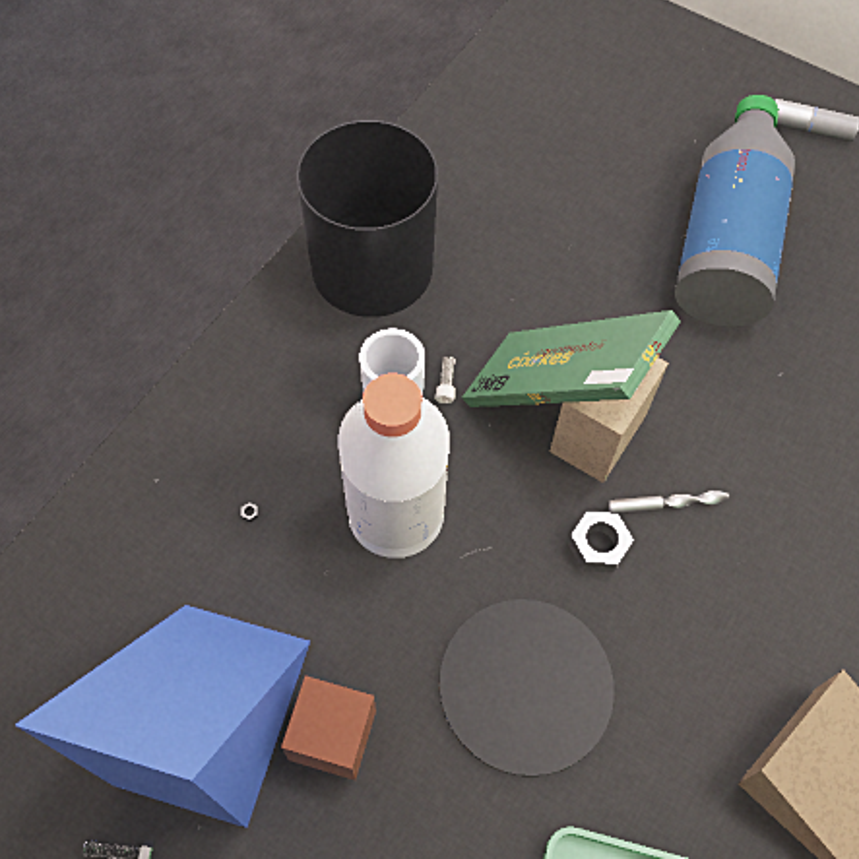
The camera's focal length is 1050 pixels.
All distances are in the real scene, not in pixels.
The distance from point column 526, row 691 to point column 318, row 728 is 12.4 centimeters.
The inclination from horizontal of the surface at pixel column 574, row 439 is 90 degrees.
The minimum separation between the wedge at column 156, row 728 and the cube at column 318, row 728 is 1.0 centimeters.
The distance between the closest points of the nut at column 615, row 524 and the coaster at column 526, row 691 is 2.9 centimeters.
